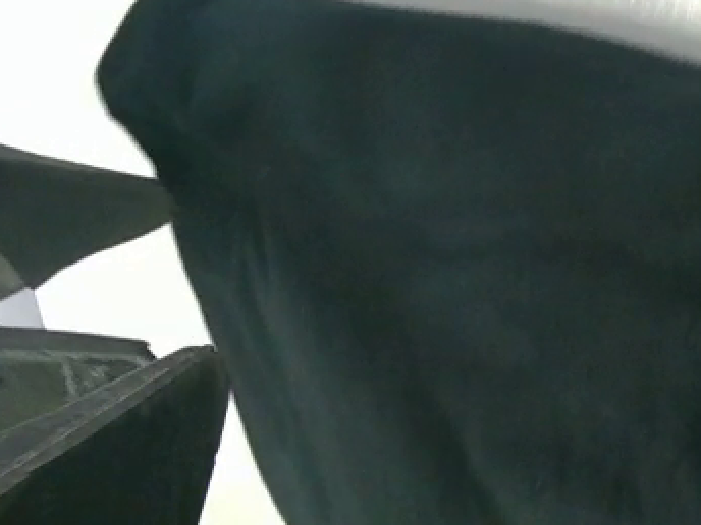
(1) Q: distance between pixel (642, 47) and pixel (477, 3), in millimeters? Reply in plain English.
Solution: Pixel (642, 47) and pixel (477, 3) are 49 mm apart.
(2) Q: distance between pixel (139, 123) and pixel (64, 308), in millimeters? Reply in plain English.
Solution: Pixel (139, 123) and pixel (64, 308) are 397 mm apart.
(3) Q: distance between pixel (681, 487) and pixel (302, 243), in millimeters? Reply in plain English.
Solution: Pixel (681, 487) and pixel (302, 243) are 133 mm apart.
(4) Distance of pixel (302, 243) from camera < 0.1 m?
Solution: No.
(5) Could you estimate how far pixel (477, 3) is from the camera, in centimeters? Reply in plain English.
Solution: Measured from the camera, pixel (477, 3) is 20.1 cm away.
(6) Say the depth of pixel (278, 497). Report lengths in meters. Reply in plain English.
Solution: Pixel (278, 497) sits 0.354 m from the camera.
